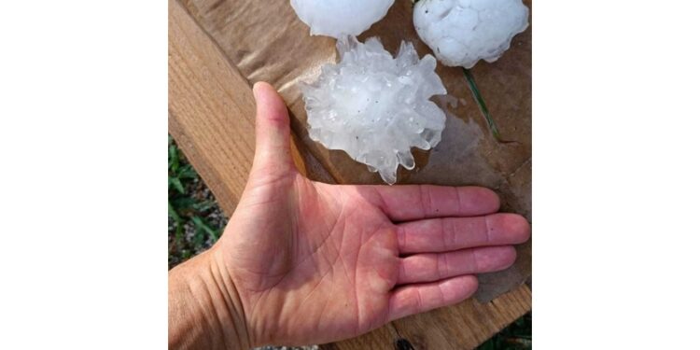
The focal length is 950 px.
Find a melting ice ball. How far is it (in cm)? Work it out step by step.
Pixel: (375, 105)
Endpoints: (302, 84), (444, 125)
Apparent size = sqrt((444 - 302)^2 + (125 - 84)^2) = 148 px
Actual size ≈ 9.0 cm
Distance from the camera = focal length * actual size / apparent size = 950 * 9.0 / 148 = 57.8 cm
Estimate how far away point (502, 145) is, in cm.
60.5
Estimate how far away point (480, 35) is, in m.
0.572
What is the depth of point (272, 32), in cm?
60.1
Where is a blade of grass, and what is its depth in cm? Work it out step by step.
Pixel: (483, 105)
Endpoints: (464, 68), (500, 142)
Apparent size = sqrt((500 - 464)^2 + (142 - 68)^2) = 82 px
Actual size ≈ 5.2 cm
Distance from the camera = focal length * actual size / apparent size = 950 * 5.2 / 82 = 60.2 cm
